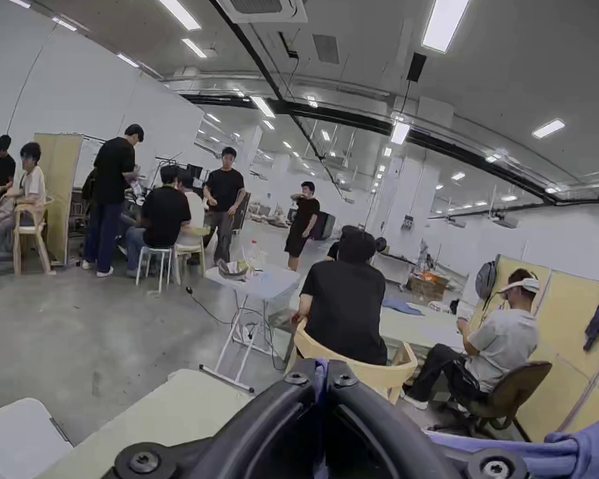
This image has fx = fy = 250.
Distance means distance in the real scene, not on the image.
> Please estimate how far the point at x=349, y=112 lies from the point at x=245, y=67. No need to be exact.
Approx. 11 feet.
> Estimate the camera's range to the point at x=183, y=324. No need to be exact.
Approx. 6 feet.
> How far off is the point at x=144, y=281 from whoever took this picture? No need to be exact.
Approx. 8 feet.
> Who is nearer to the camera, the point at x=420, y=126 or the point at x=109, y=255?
The point at x=109, y=255.
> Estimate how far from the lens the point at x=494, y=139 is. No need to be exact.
Approx. 17 feet.
